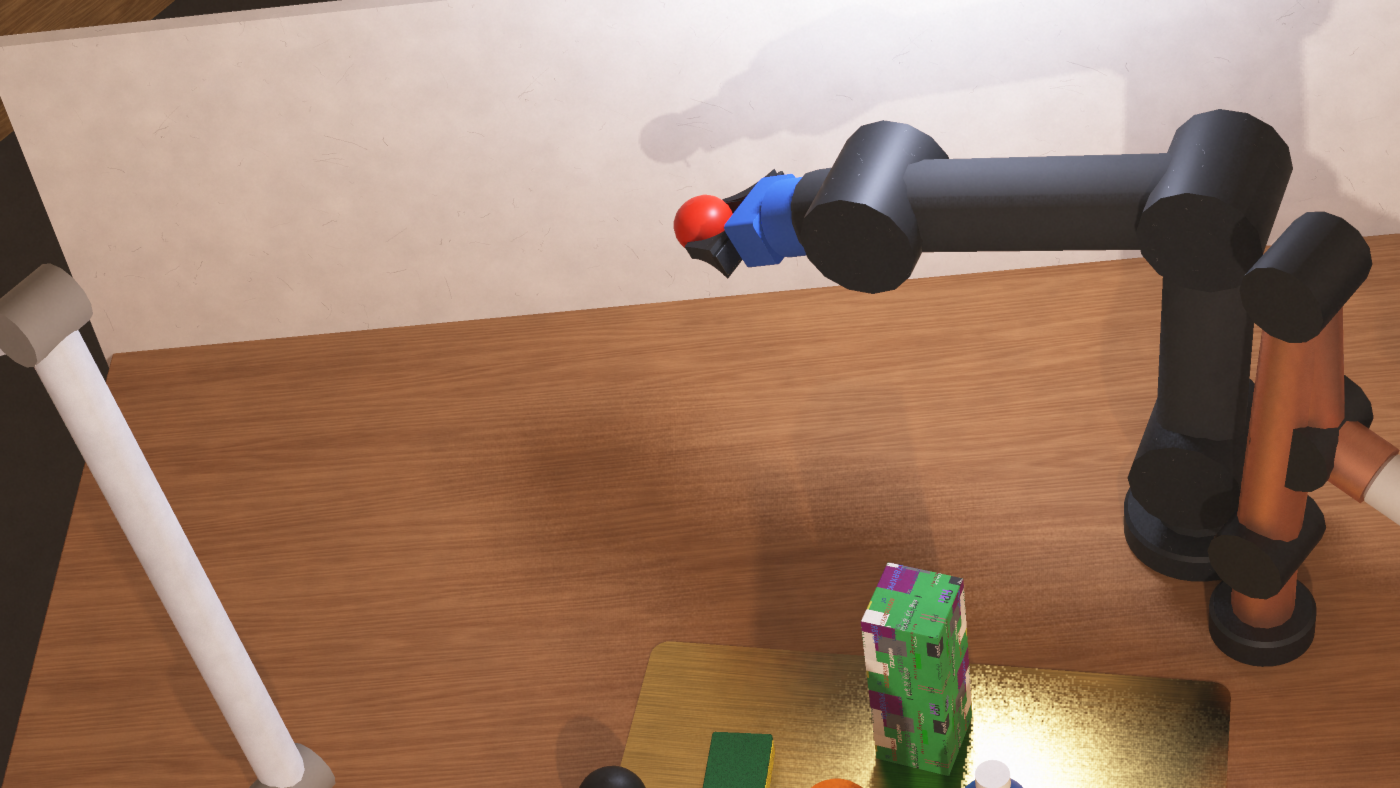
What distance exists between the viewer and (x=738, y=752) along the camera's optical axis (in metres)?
2.206

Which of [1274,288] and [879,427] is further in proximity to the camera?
[879,427]

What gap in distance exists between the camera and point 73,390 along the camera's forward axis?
1825mm

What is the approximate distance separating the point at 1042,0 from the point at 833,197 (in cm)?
44.2

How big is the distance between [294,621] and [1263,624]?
0.959 meters

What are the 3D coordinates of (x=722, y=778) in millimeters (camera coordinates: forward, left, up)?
(2186, -21, -352)

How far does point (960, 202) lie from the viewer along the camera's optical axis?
83.51 inches

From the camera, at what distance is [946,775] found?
2.191 m

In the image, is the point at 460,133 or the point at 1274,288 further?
the point at 460,133

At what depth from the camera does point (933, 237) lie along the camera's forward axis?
214.4 centimetres

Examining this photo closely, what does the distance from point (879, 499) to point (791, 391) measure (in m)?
0.192

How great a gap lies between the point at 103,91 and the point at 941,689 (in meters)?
1.097

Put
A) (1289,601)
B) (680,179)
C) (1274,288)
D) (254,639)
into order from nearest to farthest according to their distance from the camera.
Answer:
1. (1274,288)
2. (1289,601)
3. (254,639)
4. (680,179)

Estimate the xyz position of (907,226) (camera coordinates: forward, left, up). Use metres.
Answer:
(2.126, -0.185, 0.149)

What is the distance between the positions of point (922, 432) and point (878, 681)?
1.470 feet

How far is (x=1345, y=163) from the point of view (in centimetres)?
258.2

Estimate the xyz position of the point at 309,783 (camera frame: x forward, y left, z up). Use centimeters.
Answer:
(211.1, 34.5, -34.4)

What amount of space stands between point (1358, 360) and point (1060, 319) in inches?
12.53

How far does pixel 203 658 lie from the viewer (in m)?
2.001

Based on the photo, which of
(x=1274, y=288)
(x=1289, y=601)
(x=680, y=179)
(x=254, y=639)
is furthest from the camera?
(x=680, y=179)

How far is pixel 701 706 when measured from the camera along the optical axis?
7.496ft

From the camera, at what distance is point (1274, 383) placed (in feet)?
6.591
